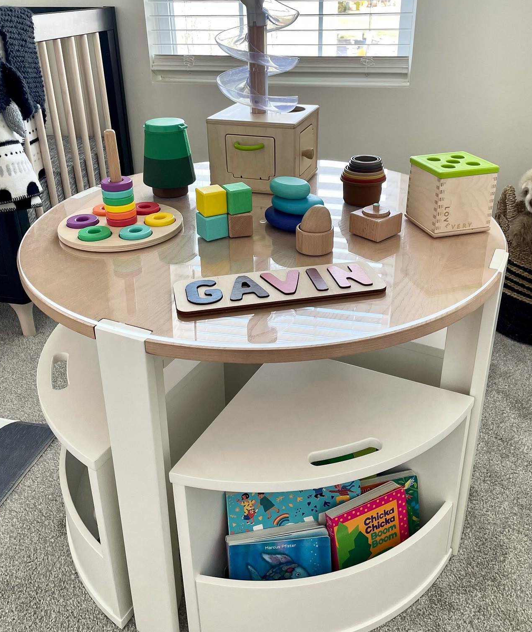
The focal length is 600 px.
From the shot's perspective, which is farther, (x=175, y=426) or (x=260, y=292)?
(x=175, y=426)

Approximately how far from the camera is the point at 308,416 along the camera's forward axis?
982mm

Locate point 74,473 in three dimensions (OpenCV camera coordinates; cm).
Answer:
(-40, 32, 124)

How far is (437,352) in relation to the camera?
1.16m

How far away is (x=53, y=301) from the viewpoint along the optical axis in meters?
0.87

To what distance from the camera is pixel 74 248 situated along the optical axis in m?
1.04

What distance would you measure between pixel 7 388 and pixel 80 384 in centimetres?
68

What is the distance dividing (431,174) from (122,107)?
150cm

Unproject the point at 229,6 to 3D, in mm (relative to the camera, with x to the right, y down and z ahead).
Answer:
(-123, -1038, 1979)

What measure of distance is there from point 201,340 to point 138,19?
169 centimetres

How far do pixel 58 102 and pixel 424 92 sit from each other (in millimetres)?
1354

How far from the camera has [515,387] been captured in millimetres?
1627

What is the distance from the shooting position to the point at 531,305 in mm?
1748

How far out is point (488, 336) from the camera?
965mm

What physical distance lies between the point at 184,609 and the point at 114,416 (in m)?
0.43

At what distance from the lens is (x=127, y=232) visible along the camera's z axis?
105 centimetres

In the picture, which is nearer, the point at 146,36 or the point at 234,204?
the point at 234,204

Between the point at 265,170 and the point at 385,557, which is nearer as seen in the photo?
the point at 385,557

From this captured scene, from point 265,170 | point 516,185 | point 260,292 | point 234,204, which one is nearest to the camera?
point 260,292

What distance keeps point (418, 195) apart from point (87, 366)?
686 millimetres

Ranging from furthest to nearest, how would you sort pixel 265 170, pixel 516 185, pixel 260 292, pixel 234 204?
pixel 516 185, pixel 265 170, pixel 234 204, pixel 260 292

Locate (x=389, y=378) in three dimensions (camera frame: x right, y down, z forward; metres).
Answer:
(0.22, 0.11, 1.08)

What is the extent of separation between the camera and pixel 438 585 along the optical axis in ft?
3.57
